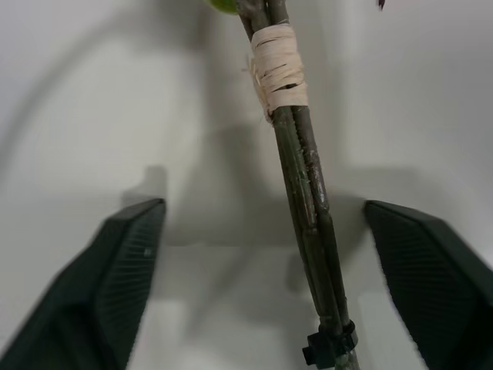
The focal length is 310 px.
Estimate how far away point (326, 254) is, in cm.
8.7
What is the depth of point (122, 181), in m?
0.111
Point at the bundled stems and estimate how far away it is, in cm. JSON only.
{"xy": [307, 207], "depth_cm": 8.5}
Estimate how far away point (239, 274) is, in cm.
10.7
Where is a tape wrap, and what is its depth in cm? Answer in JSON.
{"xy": [278, 71], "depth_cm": 8.3}
